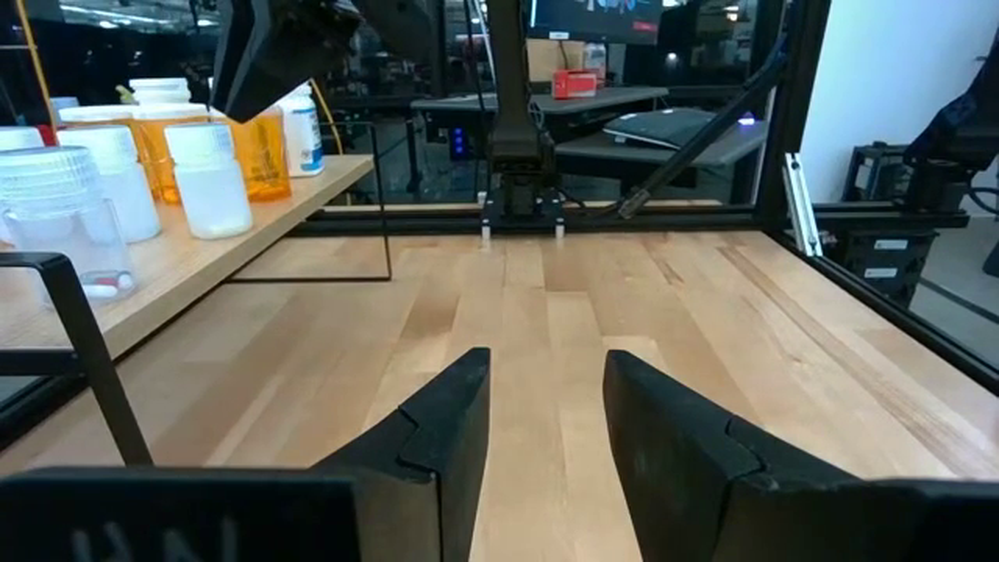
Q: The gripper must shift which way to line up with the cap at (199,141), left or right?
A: My answer: left.
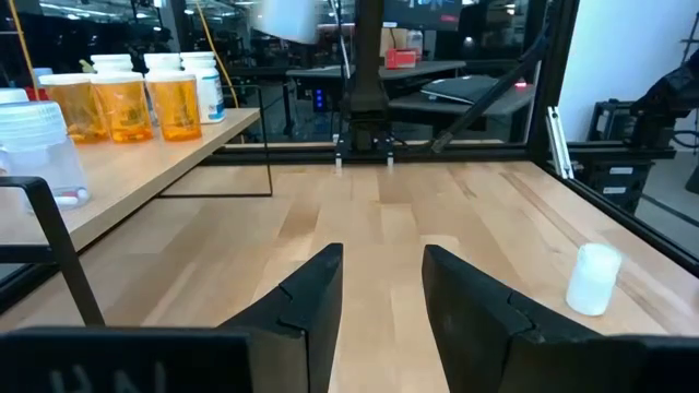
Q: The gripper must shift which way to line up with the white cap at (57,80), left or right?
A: My answer: left.
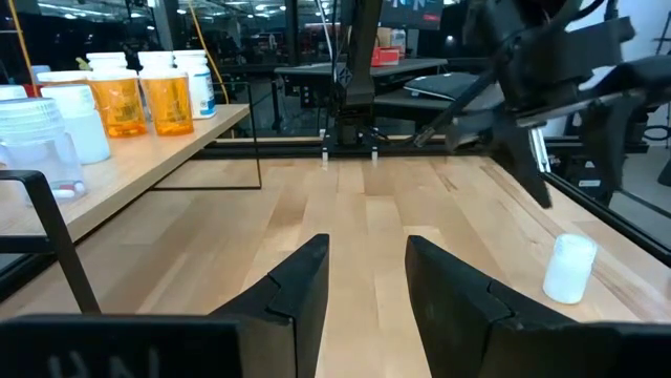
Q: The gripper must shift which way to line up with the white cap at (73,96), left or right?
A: My answer: left.
